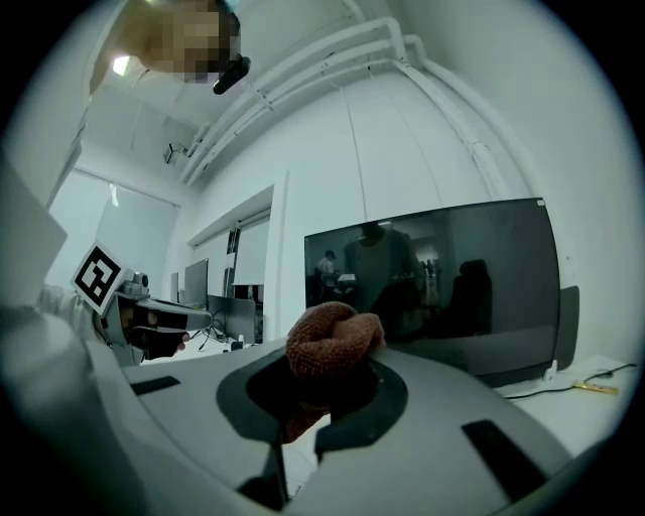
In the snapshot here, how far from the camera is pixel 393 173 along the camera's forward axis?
0.584 meters

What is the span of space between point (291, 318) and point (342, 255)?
487 mm

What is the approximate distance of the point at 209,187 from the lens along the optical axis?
197.2 cm

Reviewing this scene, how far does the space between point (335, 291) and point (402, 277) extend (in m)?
0.158

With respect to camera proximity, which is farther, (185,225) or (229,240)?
(185,225)

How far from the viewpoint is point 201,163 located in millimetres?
1652

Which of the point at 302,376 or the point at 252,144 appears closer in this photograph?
the point at 302,376

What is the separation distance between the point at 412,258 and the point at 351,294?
0.155 meters

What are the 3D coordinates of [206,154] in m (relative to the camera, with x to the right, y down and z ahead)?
(-1.646, -1.515, 1.622)

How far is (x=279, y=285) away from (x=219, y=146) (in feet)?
6.600

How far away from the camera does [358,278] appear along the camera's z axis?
0.337 m

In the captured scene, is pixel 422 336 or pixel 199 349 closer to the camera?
pixel 422 336

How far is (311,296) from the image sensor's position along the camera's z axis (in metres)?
0.396

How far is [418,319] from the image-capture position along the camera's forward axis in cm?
25.8

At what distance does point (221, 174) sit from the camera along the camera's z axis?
1781 mm

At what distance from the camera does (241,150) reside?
1.606 metres

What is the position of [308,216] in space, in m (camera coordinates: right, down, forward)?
(-0.061, -0.228, 0.773)

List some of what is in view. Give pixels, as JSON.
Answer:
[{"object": "bunched red-brown cloth", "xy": [333, 344]}]
